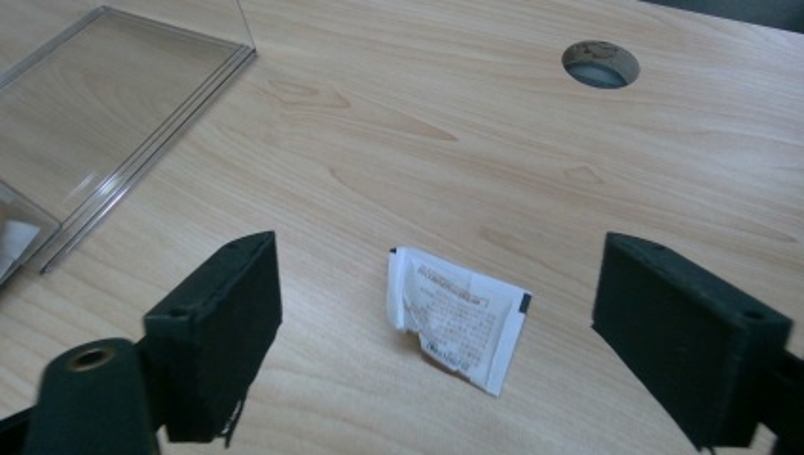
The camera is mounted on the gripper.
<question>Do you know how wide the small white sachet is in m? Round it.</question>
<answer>0.06 m</answer>
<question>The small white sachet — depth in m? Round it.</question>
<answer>0.17 m</answer>
